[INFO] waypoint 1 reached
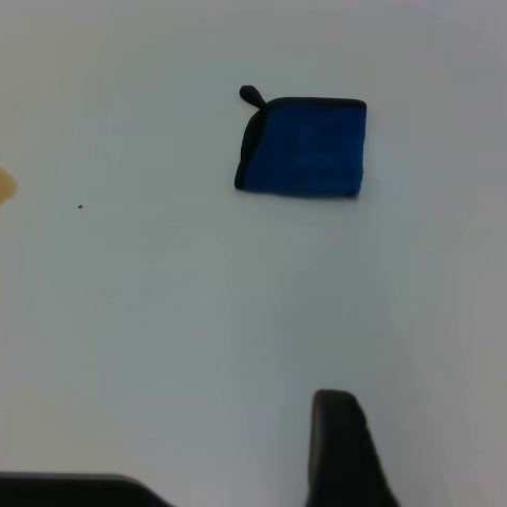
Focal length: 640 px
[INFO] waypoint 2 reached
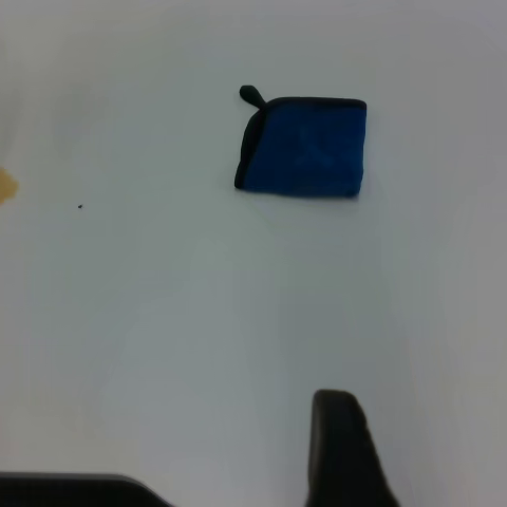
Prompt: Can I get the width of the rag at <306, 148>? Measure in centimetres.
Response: 11.2

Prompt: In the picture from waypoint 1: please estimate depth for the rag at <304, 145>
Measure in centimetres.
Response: 59.7

